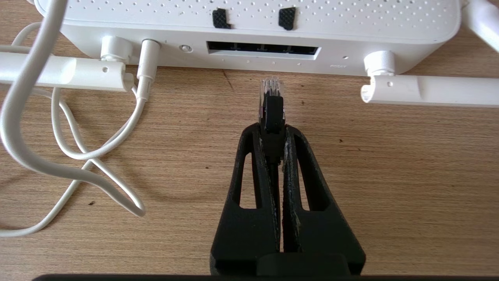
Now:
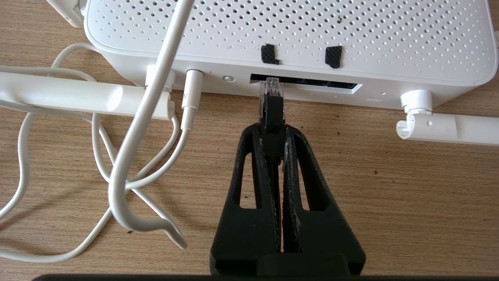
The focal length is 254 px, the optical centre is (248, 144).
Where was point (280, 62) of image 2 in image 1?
[232, 26]
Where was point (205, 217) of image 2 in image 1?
[166, 187]
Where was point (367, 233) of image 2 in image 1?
hidden
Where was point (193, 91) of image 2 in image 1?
[149, 60]
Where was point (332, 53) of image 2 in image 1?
[285, 14]
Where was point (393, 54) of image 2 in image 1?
[350, 14]
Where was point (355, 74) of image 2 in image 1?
[311, 36]
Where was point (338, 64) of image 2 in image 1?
[292, 26]
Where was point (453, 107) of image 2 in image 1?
[424, 73]
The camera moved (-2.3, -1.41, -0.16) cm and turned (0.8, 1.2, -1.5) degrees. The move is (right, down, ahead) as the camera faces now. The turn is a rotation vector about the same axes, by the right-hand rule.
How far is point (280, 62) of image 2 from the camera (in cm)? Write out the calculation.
Same point in image 1: (232, 26)
Lens distortion: small
Without the rotation = (232, 26) rotated by (-0.8, -1.2, 1.5) degrees = (230, 30)
Parallax in x = 230 − 280 = -50 px
Pixels from centre = 230 − 248 = -18 px
Depth = (focal length × move right − pixels from centre × move ahead) / parallax = (254 × (-2.3) − (-18) × (-0.16)) / (-50) = (-584.2 − 2.88) / (-50) = -587.08 / (-50) = 11.7 cm
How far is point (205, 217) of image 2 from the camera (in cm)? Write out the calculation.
Same point in image 1: (166, 187)
Lens distortion: small
Without the rotation = (166, 187) rotated by (-0.8, -1.2, 1.5) degrees = (159, 189)
Parallax in x = 159 − 205 = -46 px
Pixels from centre = 159 − 248 = -89 px
Depth = (focal length × move right − pixels from centre × move ahead) / parallax = (254 × (-2.3) − (-89) × (-0.16)) / (-46) = (-584.2 − 14.24) / (-46) = -598.44 / (-46) = 13.0 cm
